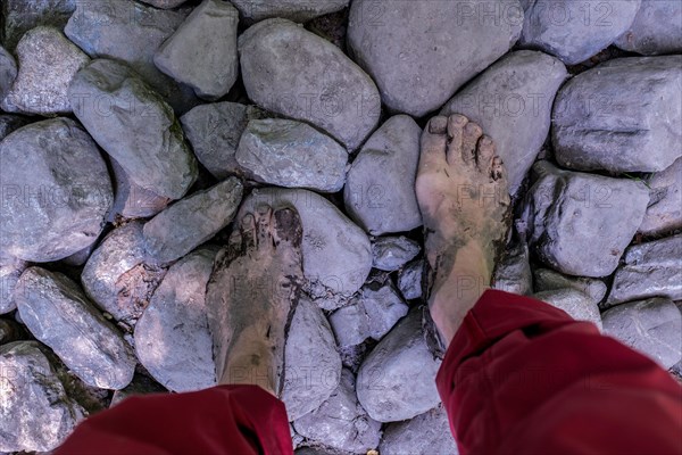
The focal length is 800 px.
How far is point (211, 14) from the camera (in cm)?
77.3
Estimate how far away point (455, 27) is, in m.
0.786
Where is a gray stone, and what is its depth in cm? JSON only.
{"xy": [179, 327], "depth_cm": 82.7}
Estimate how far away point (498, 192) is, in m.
0.825
